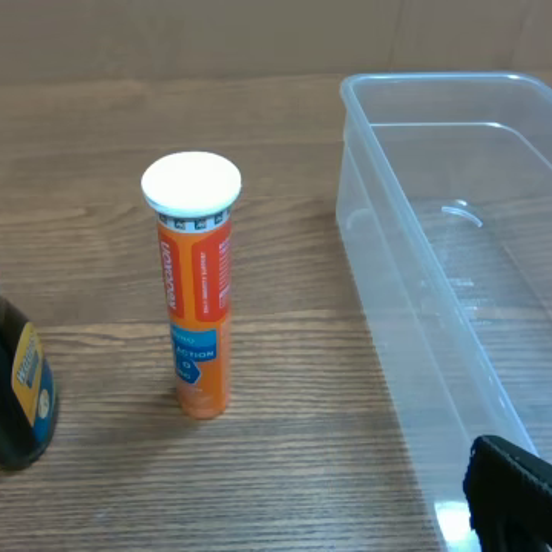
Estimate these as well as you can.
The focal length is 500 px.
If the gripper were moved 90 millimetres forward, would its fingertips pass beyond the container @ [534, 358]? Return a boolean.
False
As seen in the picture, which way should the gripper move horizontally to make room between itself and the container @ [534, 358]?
Left.
